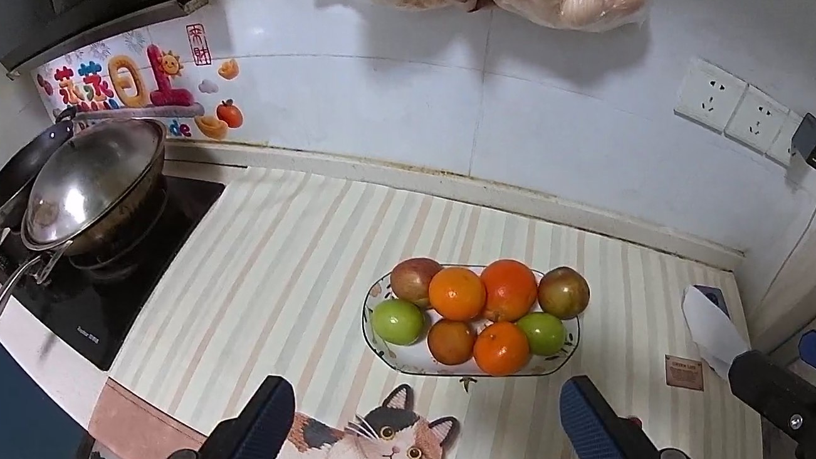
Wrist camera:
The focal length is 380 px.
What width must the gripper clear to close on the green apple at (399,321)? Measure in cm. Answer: About 6.0 cm.
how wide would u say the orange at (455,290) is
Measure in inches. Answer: About 2.5 in.
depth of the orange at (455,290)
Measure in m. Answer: About 0.414 m.
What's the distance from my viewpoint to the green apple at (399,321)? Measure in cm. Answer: About 43.0 cm.
